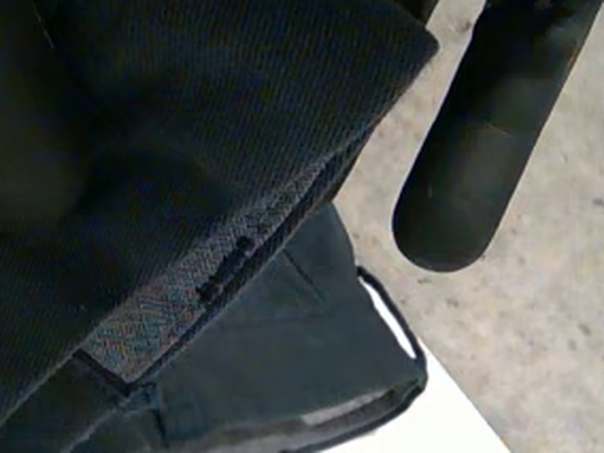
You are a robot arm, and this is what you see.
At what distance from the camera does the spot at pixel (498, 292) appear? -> 0.556 meters
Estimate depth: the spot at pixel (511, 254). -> 0.553 meters
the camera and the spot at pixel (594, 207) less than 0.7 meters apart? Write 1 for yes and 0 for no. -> 1
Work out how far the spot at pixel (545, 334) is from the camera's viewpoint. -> 0.547 meters
